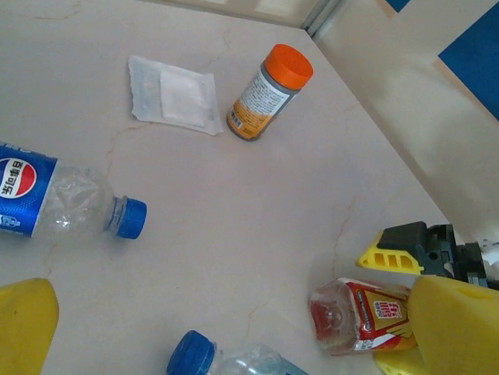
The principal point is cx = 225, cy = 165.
Operator: Express the location of the orange-capped jar relative to the camera as a 3D vector in mm, with the axes being x right, y down, z forward.
Robot: 46, -75, 375
